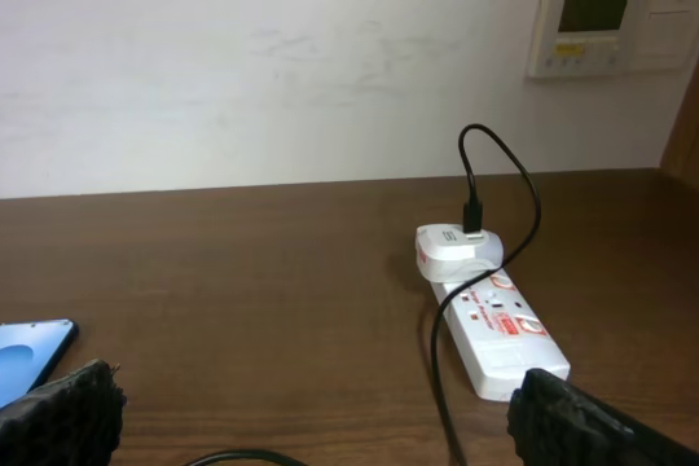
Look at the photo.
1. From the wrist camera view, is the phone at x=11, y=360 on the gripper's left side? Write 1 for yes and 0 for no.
1
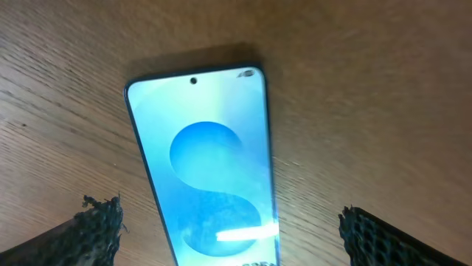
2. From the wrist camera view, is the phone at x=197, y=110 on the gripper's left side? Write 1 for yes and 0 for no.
1
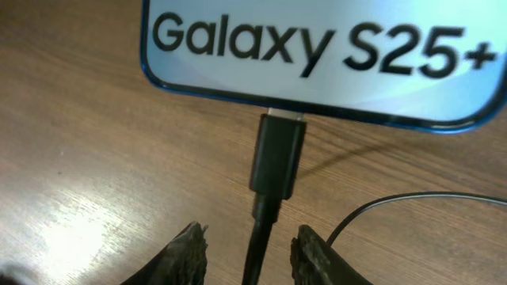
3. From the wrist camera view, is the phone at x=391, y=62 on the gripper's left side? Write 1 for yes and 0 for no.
0
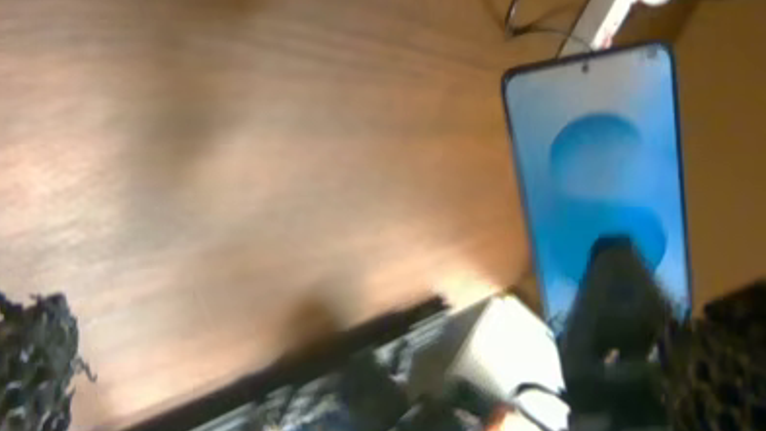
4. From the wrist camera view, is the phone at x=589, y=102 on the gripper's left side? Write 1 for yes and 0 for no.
0
